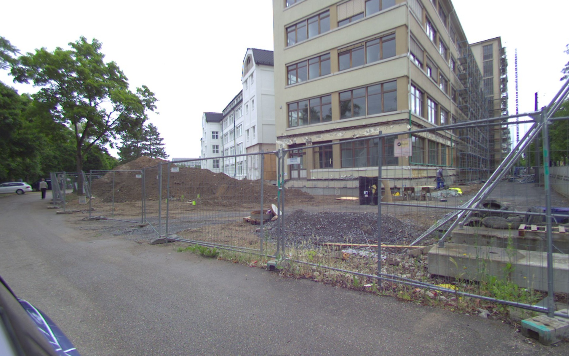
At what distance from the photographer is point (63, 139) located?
78.6ft

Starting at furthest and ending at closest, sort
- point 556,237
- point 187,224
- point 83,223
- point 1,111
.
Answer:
point 1,111 > point 83,223 > point 187,224 > point 556,237

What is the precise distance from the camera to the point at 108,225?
10845 millimetres

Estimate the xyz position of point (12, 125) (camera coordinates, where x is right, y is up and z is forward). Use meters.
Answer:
(-23.73, 4.40, 26.26)

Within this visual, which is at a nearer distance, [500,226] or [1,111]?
[500,226]

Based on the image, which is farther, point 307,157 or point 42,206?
point 307,157

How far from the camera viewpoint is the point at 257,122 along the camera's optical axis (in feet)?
138

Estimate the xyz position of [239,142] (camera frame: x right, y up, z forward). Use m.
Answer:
(-9.03, 7.37, 65.28)

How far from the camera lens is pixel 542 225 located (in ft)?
17.5

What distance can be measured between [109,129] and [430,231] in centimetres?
2075

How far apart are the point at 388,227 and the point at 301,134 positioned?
22643 millimetres

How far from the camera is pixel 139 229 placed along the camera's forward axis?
9.75 metres

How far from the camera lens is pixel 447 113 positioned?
3639cm

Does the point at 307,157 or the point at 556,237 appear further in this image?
the point at 307,157

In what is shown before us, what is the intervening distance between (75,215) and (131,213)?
2501 mm

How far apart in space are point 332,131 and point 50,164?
57163 mm

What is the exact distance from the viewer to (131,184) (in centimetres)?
2289

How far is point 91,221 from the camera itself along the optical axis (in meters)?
11.9

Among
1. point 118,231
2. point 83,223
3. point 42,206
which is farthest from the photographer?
point 42,206

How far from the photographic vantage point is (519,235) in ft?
16.8

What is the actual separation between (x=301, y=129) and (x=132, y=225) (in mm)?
20334

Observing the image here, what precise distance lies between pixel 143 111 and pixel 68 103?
16.7 feet

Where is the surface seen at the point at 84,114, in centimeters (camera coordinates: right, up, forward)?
(-1274, 397, 1925)
